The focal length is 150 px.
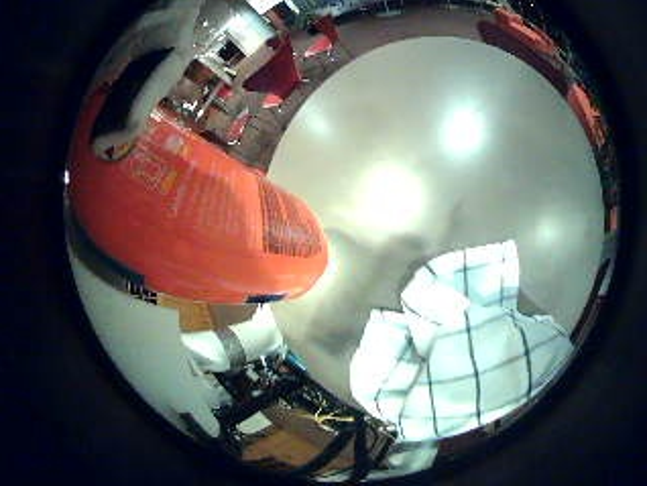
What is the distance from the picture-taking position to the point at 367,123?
0.222m

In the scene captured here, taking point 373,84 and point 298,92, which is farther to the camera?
point 298,92

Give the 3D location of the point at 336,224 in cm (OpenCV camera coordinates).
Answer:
(2.1, -2.9, 24.8)

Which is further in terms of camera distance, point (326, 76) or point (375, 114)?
point (326, 76)

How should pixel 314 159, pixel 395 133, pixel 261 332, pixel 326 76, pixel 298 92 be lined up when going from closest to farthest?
pixel 395 133 < pixel 314 159 < pixel 261 332 < pixel 326 76 < pixel 298 92

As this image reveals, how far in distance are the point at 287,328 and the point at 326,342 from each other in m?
0.085

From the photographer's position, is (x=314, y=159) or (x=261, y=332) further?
(x=261, y=332)

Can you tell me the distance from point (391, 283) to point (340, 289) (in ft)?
0.255

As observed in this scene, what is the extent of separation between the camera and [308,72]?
1459 millimetres

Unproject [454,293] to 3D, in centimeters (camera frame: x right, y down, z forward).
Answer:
(15.7, 7.5, 15.1)

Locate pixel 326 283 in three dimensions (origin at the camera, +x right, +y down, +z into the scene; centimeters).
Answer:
(0.4, 6.7, 25.4)

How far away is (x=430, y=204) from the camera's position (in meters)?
0.176

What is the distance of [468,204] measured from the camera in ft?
0.484

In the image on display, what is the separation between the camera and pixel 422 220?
0.183 metres

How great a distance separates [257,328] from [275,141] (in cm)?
185.0

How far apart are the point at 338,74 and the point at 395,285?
0.530 m

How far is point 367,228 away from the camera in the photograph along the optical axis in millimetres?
222

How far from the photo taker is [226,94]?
214.0cm

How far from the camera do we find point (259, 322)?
38.5 centimetres

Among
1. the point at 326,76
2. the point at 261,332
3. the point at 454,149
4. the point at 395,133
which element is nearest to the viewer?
the point at 454,149

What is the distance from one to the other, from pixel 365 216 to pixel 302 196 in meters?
0.133

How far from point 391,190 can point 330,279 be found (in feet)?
0.553

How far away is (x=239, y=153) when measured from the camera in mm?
1974
